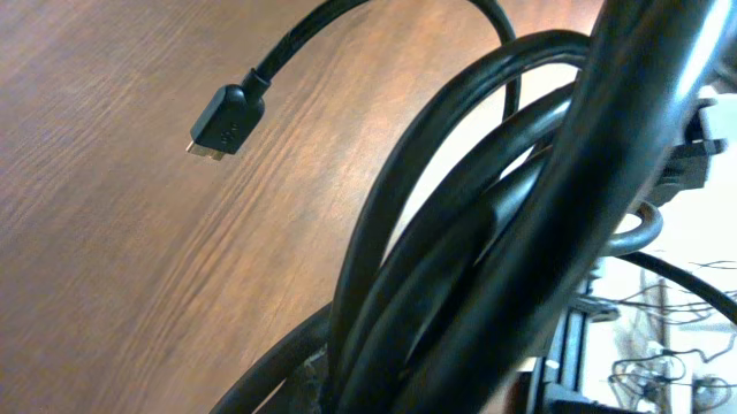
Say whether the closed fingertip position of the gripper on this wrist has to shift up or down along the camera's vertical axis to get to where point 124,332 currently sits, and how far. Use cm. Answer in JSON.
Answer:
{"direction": "down", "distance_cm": 7.4}

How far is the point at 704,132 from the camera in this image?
0.32m

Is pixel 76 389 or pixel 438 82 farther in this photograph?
pixel 438 82

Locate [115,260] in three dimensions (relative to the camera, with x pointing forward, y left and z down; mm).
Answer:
(337, 230, 48)

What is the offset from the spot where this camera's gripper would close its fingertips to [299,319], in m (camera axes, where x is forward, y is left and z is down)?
(0.262, 0.065, 0.073)

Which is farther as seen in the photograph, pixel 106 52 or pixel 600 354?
pixel 600 354

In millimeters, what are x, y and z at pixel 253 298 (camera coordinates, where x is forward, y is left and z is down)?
(353, 109, 86)

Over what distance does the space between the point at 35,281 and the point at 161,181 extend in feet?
0.43

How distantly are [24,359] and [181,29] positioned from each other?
1.202 feet

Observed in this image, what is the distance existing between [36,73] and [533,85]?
0.60 m

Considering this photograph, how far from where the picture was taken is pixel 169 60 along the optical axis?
421 millimetres

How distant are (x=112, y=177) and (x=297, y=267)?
200 millimetres

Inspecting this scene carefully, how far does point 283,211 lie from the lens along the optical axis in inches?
15.37

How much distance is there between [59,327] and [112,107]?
8.60 inches

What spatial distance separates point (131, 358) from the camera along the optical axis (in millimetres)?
313

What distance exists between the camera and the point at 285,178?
40.3 centimetres

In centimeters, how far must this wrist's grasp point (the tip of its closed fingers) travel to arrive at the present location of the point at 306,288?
28.3

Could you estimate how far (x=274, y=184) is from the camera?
39.8 centimetres

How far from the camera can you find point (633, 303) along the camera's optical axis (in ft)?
4.83

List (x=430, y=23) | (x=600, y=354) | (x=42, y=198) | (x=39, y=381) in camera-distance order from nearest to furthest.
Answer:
1. (x=39, y=381)
2. (x=42, y=198)
3. (x=430, y=23)
4. (x=600, y=354)

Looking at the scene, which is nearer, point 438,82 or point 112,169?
point 112,169

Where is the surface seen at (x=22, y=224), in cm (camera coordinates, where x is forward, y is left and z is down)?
(32.9, 30.8, 1.5)

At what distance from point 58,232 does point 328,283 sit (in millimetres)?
249

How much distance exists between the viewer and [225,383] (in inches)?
12.71

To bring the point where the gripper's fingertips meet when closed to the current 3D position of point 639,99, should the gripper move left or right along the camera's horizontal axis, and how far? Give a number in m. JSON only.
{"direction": "right", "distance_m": 0.033}

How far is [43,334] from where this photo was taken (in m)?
0.30

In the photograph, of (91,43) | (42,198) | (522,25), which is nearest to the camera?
(42,198)
